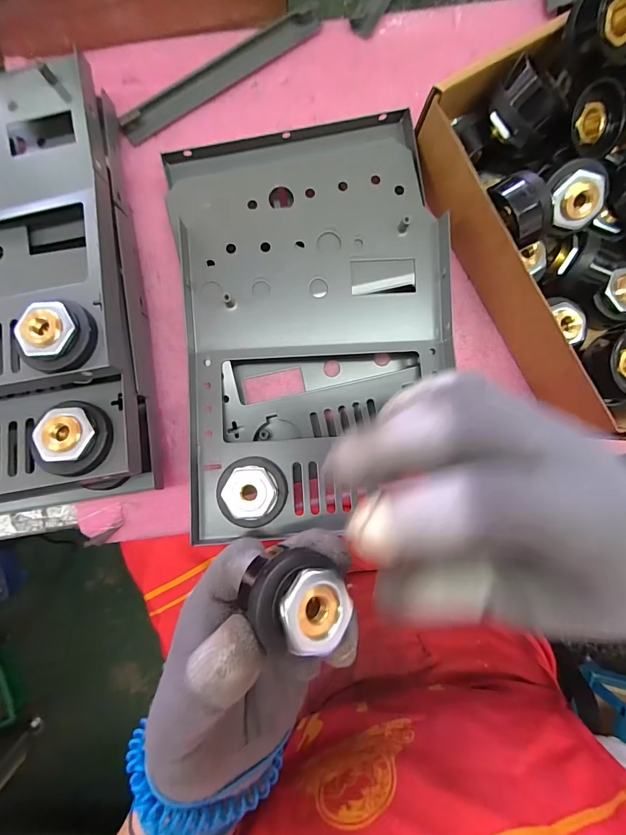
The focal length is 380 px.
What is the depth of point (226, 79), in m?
0.237
